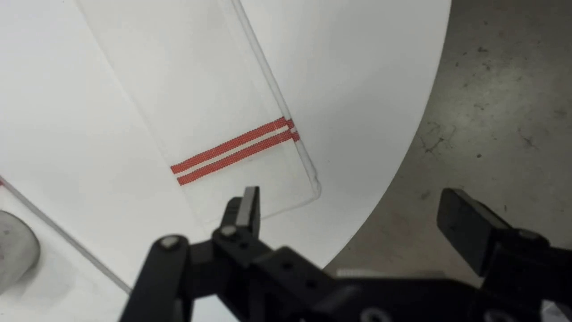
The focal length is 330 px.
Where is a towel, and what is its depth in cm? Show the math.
Pixel: (179, 75)
Endpoints: (148, 125), (265, 63)
Apparent size = √((265 - 148)² + (125 - 63)²) = 132 px
True size ≈ 13.8 cm
Distance = focal length × true size / apparent size = 330 × 13.8 / 132 = 34.5 cm
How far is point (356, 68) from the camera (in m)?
0.324
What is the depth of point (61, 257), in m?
0.384
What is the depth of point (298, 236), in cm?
38.3
